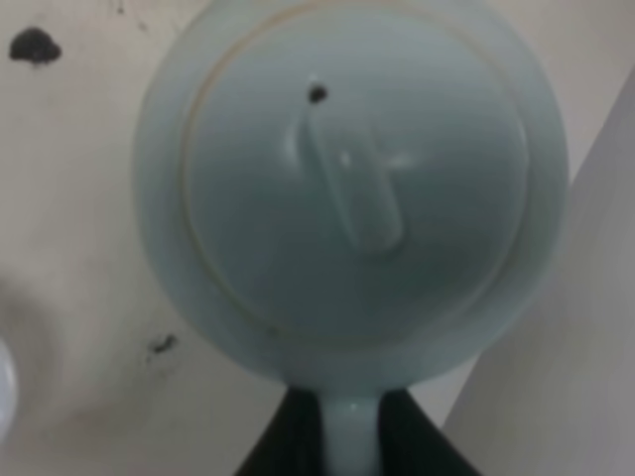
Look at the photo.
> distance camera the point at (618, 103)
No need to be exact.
34 cm
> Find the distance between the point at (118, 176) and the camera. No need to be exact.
18 cm
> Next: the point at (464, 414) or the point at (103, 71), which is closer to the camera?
The point at (103, 71)
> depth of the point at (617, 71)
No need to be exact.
32 cm
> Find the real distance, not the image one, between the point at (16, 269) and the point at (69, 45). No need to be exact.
7 cm
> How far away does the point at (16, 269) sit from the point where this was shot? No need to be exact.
18 cm
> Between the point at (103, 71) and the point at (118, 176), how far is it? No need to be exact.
3 cm
